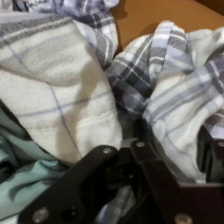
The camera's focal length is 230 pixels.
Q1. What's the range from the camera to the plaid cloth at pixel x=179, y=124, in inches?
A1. 5.4 inches.

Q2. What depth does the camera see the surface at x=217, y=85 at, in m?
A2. 0.137 metres.

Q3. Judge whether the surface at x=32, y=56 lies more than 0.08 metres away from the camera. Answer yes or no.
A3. Yes.

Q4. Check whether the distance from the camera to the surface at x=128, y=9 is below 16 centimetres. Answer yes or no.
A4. No.

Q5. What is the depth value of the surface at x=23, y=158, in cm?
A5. 16.2 centimetres.

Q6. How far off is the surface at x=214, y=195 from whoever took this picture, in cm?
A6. 8.8 centimetres.

